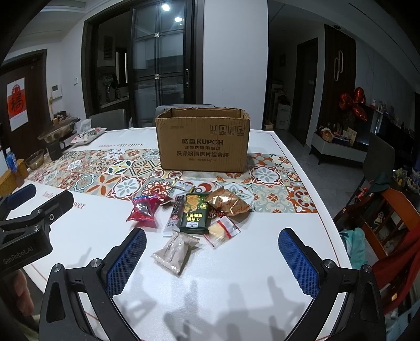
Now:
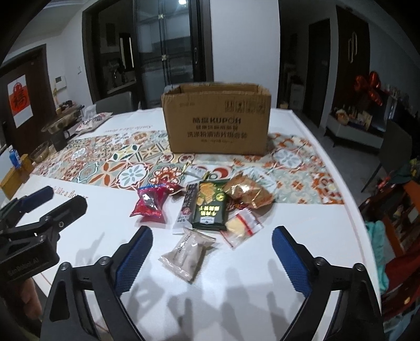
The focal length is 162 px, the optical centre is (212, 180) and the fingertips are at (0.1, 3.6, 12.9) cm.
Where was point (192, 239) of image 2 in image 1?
[179, 239]
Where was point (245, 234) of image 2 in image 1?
[224, 237]
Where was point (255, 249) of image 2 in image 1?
[234, 249]
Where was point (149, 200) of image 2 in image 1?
[143, 208]
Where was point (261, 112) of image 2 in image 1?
[241, 134]
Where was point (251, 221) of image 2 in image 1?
[229, 226]
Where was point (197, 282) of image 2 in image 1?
[184, 275]
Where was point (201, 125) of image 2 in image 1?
[189, 145]
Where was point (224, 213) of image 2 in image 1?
[207, 219]
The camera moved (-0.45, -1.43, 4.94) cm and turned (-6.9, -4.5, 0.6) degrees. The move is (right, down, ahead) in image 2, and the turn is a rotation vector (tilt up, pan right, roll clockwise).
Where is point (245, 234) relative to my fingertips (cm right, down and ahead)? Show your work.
In image 1: (224, 237)
Lens distortion: small
Without the rotation = (224, 237) rotated by (6.9, 4.5, -0.6) degrees = (237, 216)
Parallax in y = 216 - 234 = -18 px
Pixels from centre = 216 - 180 = 36 px
Depth = (focal length * move down - pixels from centre * move ahead) / parallax = (162 * (-1.43) - 36 * 4.94) / (-18) = (-231.66 - 177.84) / (-18) = -409.5 / (-18) = 22.8 cm
Right of the camera ~ 4.9 cm
Down from the camera ~ 8.0 cm
From the fingertips = (right, down, depth) - fingertips = (4.9, 8.0, 22.8) - (0.1, 3.6, 12.9) = (4.8, 4.4, 9.9) cm
Between the fingers? no
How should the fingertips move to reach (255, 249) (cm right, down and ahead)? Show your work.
In image 1: (234, 249)
Lens distortion: small
Without the rotation = (234, 249) rotated by (6.9, 4.5, -0.6) degrees = (247, 227)
Parallax in y = 227 - 249 = -22 px
Pixels from centre = 227 - 180 = 47 px
Depth = (focal length * move down - pixels from centre * move ahead) / parallax = (162 * (-1.43) - 47 * 4.94) / (-22) = (-231.66 - 232.18) / (-22) = -463.84 / (-22) = 21.1 cm
Right of the camera ~ 6.1 cm
Down from the camera ~ 9.8 cm
From the fingertips = (right, down, depth) - fingertips = (6.1, 9.8, 21.1) - (0.1, 3.6, 12.9) = (6.0, 6.2, 8.2) cm
Between the fingers? no
